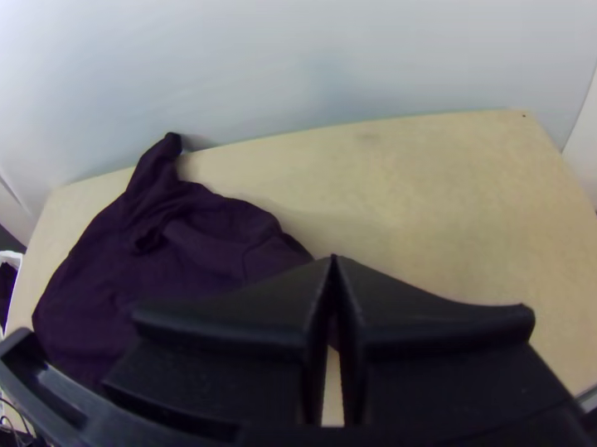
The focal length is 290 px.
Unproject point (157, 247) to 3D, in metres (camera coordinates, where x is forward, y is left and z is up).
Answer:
(0.382, 0.207, -0.039)

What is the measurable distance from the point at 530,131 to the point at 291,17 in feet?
1.389

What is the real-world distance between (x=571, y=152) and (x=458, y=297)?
72.5 centimetres

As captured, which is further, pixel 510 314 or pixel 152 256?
pixel 152 256

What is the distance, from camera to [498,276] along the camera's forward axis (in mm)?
247

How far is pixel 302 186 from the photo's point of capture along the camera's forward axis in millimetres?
385

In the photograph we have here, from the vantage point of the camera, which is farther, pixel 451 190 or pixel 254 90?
pixel 254 90

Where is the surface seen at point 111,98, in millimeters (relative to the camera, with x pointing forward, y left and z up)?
(432, 379, 225)

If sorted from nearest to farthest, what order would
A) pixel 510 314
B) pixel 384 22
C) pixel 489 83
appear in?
1. pixel 510 314
2. pixel 384 22
3. pixel 489 83

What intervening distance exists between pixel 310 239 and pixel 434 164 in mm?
196

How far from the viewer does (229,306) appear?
52 millimetres

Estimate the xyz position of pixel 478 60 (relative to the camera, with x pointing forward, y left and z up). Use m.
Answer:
(0.361, -0.307, 0.279)

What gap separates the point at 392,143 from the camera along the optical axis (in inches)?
15.29

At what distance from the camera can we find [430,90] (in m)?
0.422

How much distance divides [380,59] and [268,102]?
20.3cm

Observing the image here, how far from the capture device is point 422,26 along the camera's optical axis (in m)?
0.328

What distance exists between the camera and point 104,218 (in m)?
0.451

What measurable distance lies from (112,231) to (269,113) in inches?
13.94

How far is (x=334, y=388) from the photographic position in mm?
232

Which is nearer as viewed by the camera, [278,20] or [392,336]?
[392,336]

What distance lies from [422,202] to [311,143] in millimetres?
196

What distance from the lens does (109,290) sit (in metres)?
0.353

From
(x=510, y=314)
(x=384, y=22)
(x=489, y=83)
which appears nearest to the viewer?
(x=510, y=314)
